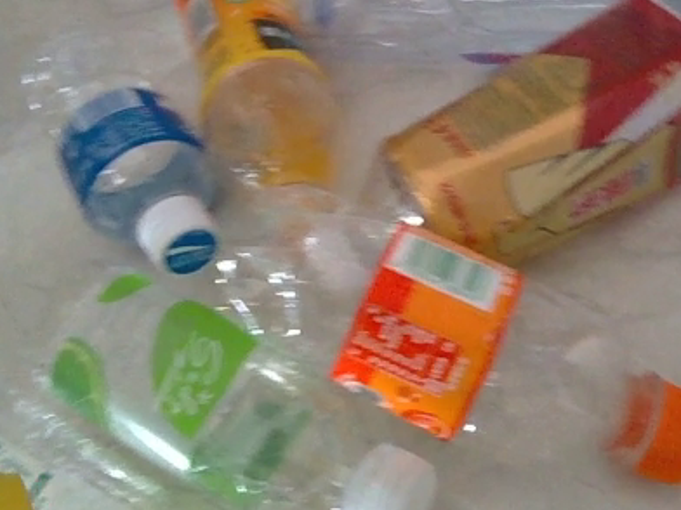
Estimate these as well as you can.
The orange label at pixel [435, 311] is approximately 4.1 centimeters in width.
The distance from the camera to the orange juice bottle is 29.8 centimeters.
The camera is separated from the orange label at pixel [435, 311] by 19.7 centimeters.
